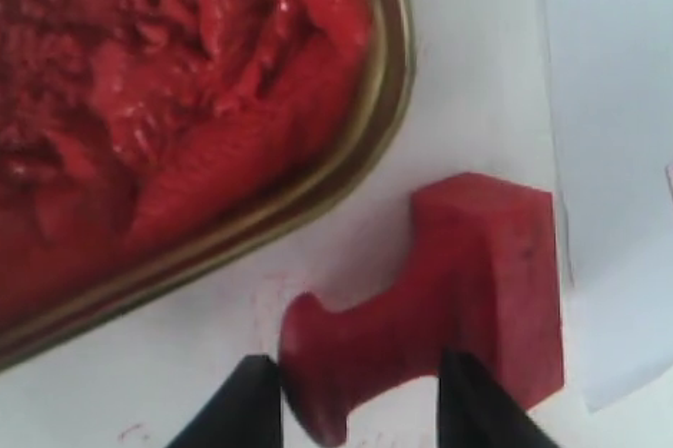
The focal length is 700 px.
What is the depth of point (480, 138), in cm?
14.0
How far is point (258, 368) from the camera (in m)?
0.11
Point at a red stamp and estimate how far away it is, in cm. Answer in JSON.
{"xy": [480, 278], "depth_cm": 12.1}
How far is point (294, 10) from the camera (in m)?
0.11
